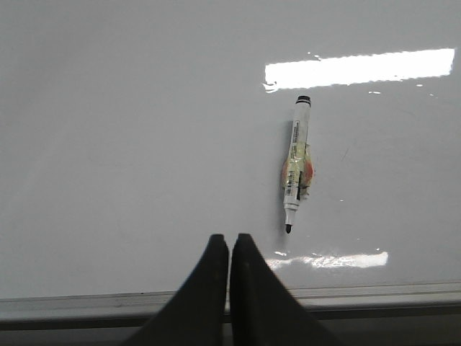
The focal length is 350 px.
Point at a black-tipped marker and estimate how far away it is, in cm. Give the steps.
Position in the image: (297, 164)
Opposite edges: (288, 233), (302, 96)
Span in the image = sqrt((302 - 288)^2 + (233 - 96)^2) = 138 px
Physical span: about 14.1 cm
Depth = focal length * physical span / span in the image = 350 * 14.1 / 138 = 35.8 cm
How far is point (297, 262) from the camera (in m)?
0.328
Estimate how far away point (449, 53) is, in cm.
40.2
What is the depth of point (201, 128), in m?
0.379
